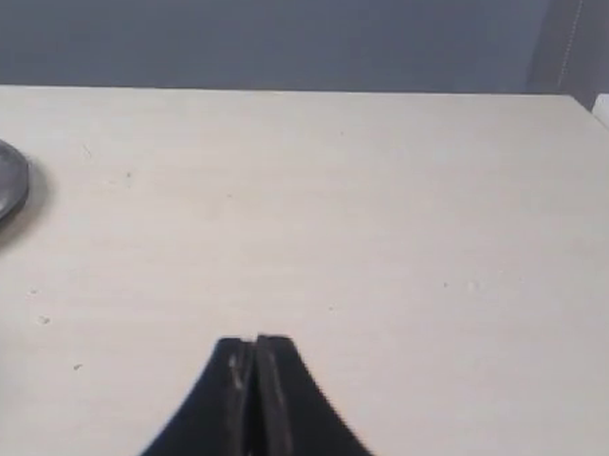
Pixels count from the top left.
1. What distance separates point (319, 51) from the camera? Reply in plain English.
In this image, the depth of point (319, 51) is roughly 93.5 centimeters.
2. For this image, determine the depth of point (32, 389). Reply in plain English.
From where the picture was taken, point (32, 389) is about 33.3 centimeters away.
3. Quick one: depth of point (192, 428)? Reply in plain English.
The distance from the camera to point (192, 428) is 8.4 centimeters.
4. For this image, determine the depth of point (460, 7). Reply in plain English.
Point (460, 7) lies at roughly 93.0 centimeters from the camera.
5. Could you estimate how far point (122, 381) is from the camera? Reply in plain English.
The distance from the camera to point (122, 381) is 34.2 centimeters.
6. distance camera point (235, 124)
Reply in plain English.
In this image, the depth of point (235, 124) is roughly 60.3 centimeters.
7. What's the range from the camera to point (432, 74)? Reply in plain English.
From the lens, point (432, 74) is about 98.3 centimeters away.
